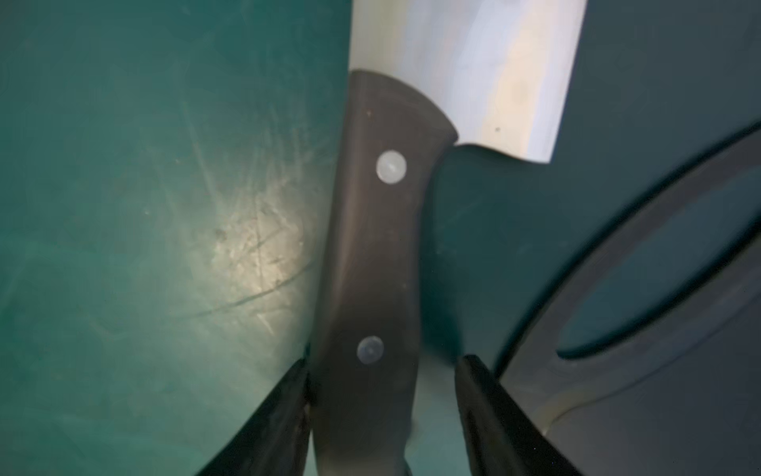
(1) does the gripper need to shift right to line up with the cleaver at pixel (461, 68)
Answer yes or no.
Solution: yes
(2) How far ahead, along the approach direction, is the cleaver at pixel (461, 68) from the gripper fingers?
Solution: About 1.9 cm, forward only.
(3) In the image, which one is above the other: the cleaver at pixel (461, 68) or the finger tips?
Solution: In the image, the cleaver at pixel (461, 68) is above the finger tips.
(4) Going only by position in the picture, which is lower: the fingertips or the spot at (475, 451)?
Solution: The spot at (475, 451) is lower in the picture.
